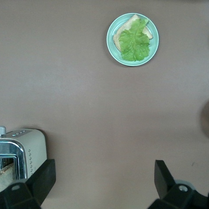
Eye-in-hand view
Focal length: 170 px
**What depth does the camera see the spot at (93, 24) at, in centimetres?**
66.3 cm

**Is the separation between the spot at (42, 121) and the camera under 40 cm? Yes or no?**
No

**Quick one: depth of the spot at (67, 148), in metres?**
0.691 m

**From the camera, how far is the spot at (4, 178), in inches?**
19.9 in

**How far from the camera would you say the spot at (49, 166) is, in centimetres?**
14.1 cm

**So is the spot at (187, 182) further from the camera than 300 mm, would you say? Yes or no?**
Yes

